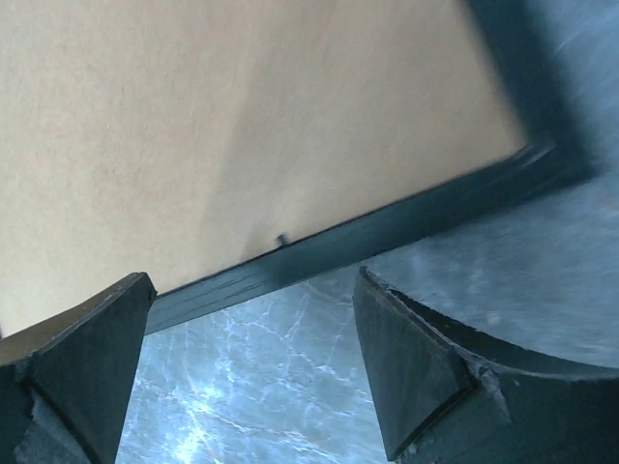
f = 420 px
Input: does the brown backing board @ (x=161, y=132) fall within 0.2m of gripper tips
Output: Yes.
